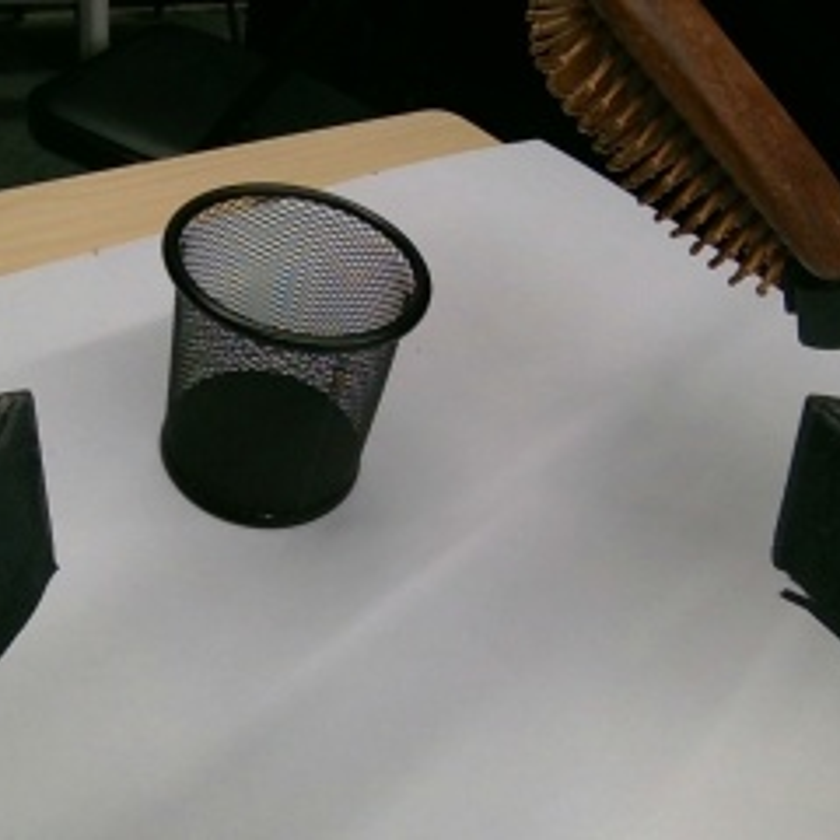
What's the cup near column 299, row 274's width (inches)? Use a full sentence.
The cup near column 299, row 274 is roughly 3.0 in across.

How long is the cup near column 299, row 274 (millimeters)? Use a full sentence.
At its longest, the cup near column 299, row 274 measures roughly 127 mm.

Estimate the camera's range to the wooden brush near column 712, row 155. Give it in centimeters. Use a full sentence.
The wooden brush near column 712, row 155 is at a depth of 22.3 cm.

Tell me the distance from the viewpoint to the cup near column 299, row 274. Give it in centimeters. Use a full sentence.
From where the picture was taken, the cup near column 299, row 274 is about 30.3 cm away.

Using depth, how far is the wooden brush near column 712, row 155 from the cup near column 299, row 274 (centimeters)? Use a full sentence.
A string stretched from the wooden brush near column 712, row 155 to the cup near column 299, row 274 would measure 15.2 cm.

